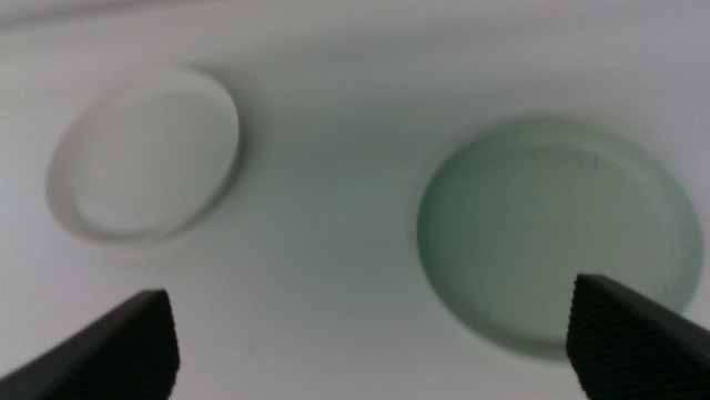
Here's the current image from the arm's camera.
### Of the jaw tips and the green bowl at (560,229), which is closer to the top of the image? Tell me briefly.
The green bowl at (560,229) is nearer the top of the image than the jaw tips.

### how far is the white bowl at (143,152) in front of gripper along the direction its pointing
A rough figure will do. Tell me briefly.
14 inches or so.

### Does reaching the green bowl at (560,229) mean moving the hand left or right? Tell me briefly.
Should be right.

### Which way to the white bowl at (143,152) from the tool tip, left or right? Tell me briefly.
The answer is left.

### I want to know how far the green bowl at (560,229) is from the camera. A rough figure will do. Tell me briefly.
About 15 inches from the camera.

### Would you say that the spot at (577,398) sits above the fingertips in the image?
No.

